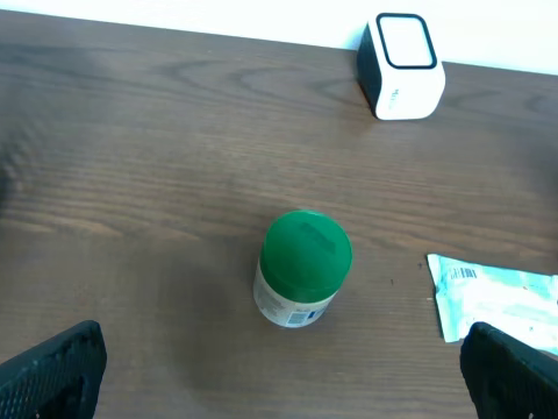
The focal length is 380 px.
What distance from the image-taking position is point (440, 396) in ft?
1.01

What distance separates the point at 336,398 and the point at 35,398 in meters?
0.27

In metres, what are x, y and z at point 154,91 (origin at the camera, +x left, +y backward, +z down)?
(0.155, -0.468, -0.147)

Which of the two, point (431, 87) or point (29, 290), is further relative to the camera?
point (431, 87)

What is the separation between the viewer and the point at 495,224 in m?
0.42

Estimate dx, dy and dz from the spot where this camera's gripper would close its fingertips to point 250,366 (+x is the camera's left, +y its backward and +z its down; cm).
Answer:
(2.2, -20.5, 9.1)

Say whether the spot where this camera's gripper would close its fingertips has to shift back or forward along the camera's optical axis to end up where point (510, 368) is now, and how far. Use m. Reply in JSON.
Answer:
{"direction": "back", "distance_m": 0.019}

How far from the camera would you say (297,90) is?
0.51m

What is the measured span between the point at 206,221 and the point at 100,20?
0.37 meters

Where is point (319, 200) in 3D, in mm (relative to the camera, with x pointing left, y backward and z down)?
(-43, -406, -9)

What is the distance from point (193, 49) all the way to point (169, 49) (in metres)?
0.03

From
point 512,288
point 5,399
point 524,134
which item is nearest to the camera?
point 5,399

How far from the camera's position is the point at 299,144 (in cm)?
45.0

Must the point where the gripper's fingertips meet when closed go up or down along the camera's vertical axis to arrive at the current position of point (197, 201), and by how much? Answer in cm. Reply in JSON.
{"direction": "up", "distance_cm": 4.1}

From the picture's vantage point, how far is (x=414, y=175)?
1.469ft

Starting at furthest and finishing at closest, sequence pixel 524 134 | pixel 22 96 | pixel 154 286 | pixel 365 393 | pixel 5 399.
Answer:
pixel 524 134 > pixel 22 96 > pixel 154 286 > pixel 365 393 > pixel 5 399

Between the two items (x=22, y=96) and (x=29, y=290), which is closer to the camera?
(x=29, y=290)

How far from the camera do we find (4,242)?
330 mm

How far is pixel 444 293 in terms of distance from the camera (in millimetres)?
354

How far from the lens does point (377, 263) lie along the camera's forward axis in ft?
1.22

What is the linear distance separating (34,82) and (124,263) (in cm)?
27.8

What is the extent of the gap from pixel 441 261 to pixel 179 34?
0.46 meters

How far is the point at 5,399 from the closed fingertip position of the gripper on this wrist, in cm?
5.6

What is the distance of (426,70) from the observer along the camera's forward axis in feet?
1.52

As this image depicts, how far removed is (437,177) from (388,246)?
0.13m

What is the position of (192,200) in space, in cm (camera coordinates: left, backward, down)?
(8.8, -38.3, -0.9)

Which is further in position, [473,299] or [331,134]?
[331,134]
